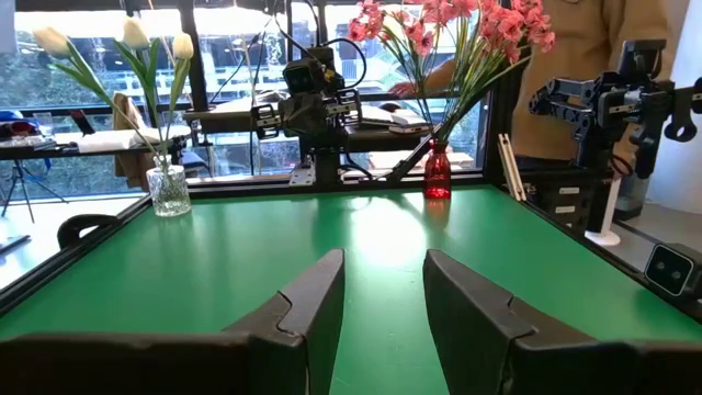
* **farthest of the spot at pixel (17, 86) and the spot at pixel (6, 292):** The spot at pixel (17, 86).
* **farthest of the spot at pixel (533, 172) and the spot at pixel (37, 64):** The spot at pixel (37, 64).
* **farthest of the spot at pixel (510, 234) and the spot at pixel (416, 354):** The spot at pixel (510, 234).
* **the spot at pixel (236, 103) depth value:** 1174 millimetres.
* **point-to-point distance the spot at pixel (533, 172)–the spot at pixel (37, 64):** 3946 millimetres.
